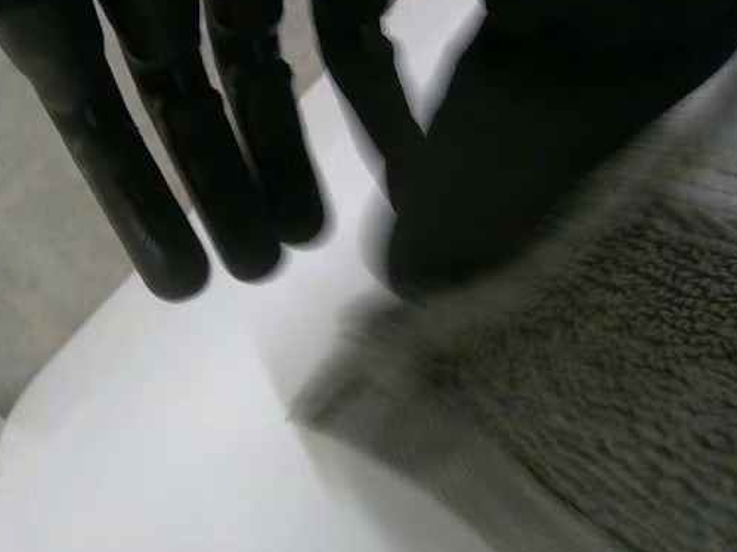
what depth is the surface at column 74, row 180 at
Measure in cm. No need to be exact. ~48 cm
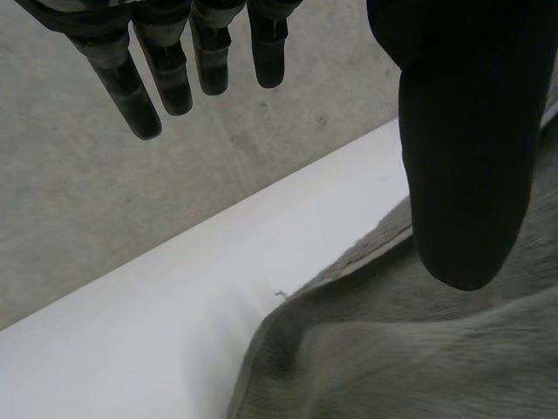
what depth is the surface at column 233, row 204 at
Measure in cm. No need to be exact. ~68 cm
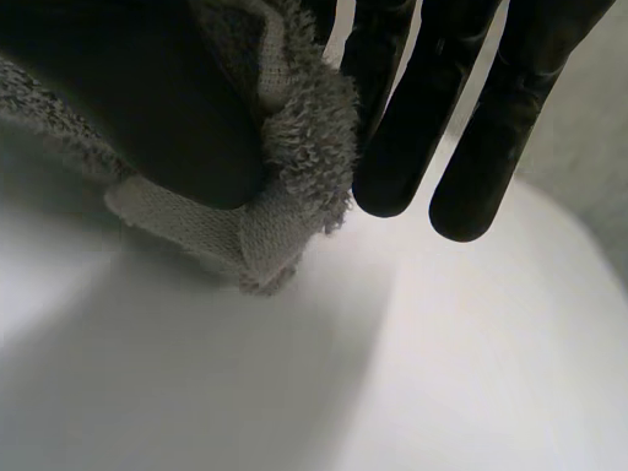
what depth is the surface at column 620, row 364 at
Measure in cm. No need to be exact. ~35 cm
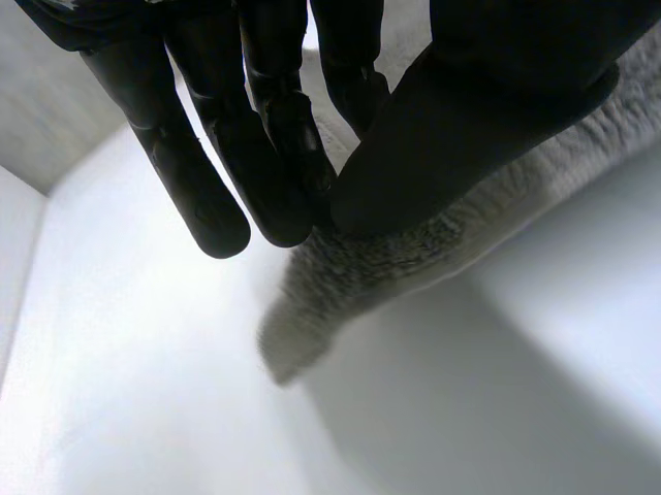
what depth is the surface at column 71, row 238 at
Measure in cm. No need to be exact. ~50 cm
